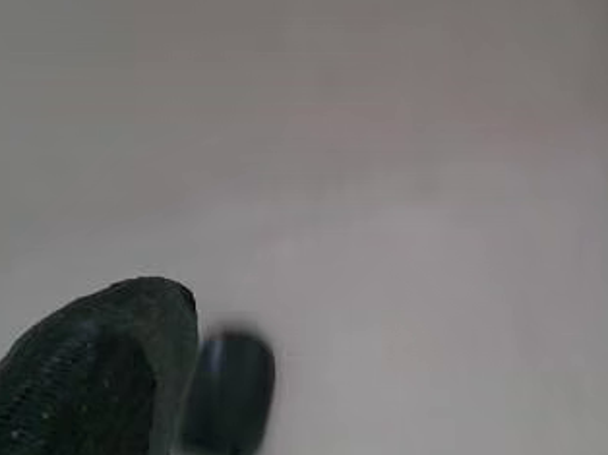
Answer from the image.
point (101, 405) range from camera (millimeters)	75
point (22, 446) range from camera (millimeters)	67
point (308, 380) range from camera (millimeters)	657
